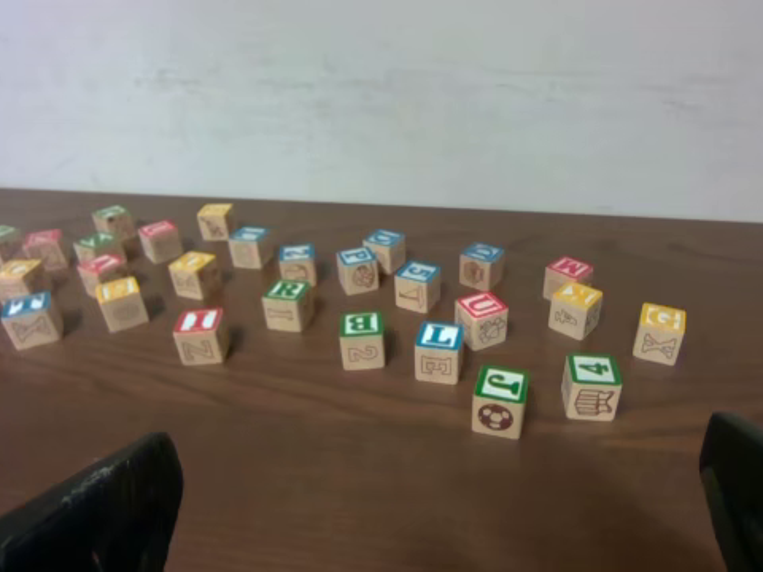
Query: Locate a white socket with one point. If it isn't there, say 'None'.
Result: None
